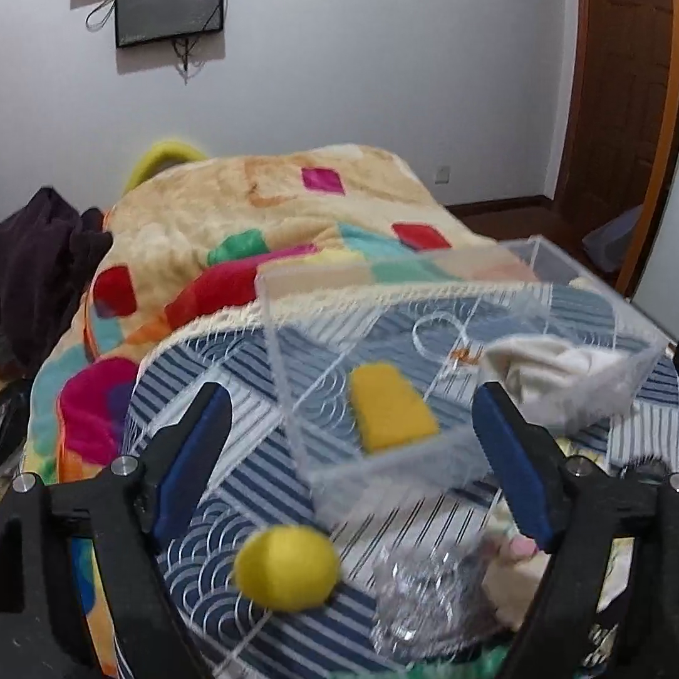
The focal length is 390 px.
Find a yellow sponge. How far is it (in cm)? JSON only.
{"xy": [393, 406], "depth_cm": 21.8}
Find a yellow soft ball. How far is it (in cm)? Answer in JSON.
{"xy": [287, 568], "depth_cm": 12.9}
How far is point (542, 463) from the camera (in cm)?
7.1
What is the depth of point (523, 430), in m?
0.084
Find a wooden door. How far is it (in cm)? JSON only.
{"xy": [621, 71], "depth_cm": 142.3}
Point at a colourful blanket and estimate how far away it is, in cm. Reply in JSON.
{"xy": [253, 209], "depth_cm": 66.5}
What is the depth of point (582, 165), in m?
1.891
